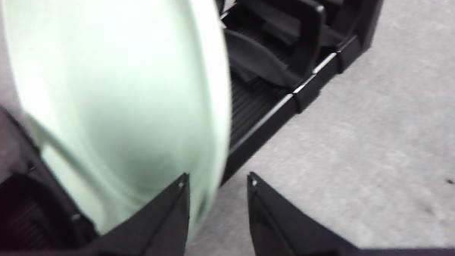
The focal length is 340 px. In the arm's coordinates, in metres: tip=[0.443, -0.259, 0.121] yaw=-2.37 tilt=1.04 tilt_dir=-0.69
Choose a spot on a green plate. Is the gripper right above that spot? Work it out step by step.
Green plate: at (115, 77)
Where the gripper would land: (219, 187)
Offset right in the image ≈ -0.060 m
Offset up in the image ≈ 0.076 m
Image right, in the arm's axes = (cos(yaw), sin(yaw)) = (cos(-2.37), sin(-2.37)) = (-0.717, -0.697)
Image up, in the arm's axes = (-sin(yaw), cos(yaw)) = (0.697, -0.717)
Move = offset right * image right + offset up * image up = -0.060 * (-0.717, -0.697) + 0.076 * (0.697, -0.717) = (0.096, -0.013) m
Goal = tip + move = (0.443, -0.259) + (0.096, -0.013) = (0.539, -0.272) m
Distance to move = sqrt(0.096^2 + (-0.013)^2) = 0.097 m
Lined up (within 0.02 m)? 0.097 >= 0.02, so no
